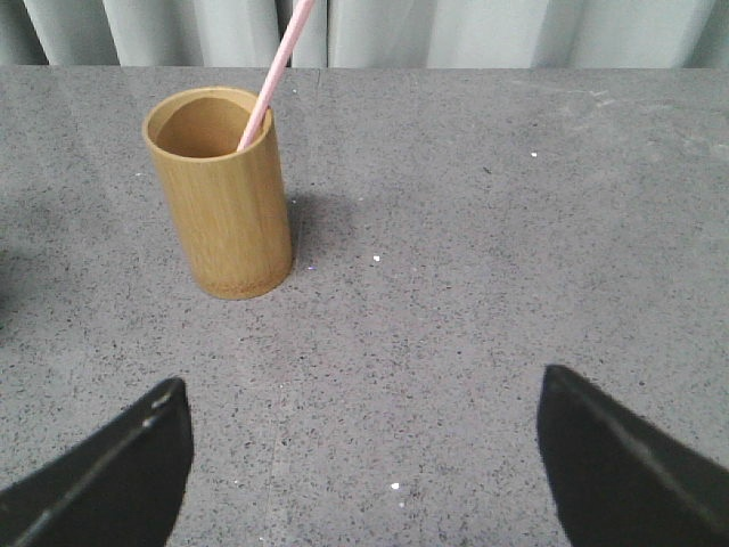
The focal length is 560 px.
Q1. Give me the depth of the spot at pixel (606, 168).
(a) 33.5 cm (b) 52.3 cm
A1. (b)

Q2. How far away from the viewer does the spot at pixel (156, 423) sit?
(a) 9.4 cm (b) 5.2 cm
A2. (a)

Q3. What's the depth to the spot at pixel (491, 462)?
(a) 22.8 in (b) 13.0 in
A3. (b)

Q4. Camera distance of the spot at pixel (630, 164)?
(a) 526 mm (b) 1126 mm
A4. (a)

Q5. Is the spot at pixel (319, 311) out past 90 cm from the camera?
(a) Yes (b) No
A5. (b)

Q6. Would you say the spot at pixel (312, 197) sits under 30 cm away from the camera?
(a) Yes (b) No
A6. (b)

